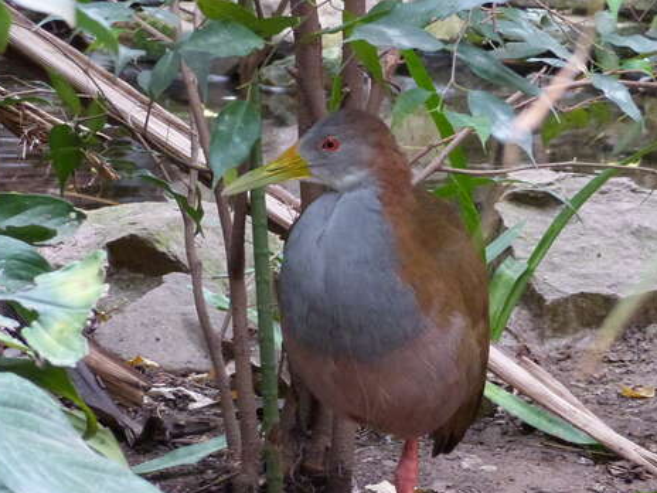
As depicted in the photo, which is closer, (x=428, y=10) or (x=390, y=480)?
(x=428, y=10)

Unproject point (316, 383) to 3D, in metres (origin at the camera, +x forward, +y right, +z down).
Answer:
(3.13, -0.03, 0.31)

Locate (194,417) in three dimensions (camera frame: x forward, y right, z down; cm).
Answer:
(392, -38, 49)

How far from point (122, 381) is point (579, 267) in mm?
1983

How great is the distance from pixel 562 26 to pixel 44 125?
4.82 ft

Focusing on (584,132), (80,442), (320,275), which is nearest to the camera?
(80,442)

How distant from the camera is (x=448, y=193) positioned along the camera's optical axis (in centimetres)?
359

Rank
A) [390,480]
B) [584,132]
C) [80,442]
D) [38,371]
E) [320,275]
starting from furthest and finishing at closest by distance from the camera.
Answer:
[584,132], [390,480], [320,275], [38,371], [80,442]

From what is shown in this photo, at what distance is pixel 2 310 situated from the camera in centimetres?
337

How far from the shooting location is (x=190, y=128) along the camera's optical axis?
353 centimetres

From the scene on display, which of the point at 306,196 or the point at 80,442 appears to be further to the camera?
the point at 306,196

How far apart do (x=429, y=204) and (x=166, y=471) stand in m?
0.96

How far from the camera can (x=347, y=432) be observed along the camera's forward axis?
133 inches

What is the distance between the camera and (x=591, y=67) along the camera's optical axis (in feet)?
11.1

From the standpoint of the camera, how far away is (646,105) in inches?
407

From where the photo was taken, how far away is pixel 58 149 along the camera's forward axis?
323 cm

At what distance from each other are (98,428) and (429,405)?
96 cm

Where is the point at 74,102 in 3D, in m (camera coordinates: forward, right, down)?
(3.13, -0.57, -0.32)

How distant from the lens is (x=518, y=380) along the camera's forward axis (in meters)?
3.86

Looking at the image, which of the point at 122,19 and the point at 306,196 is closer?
the point at 122,19

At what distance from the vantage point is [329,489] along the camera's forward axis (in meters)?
3.46

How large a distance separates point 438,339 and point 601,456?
0.96 meters

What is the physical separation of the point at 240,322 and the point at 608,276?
7.35 ft
